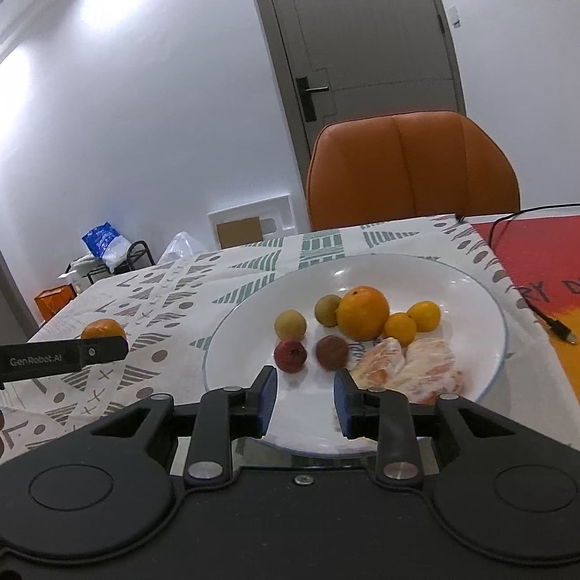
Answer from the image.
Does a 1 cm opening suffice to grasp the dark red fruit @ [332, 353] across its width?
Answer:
no
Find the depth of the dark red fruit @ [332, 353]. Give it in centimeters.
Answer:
22.8 cm
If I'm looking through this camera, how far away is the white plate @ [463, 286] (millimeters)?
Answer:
234 mm
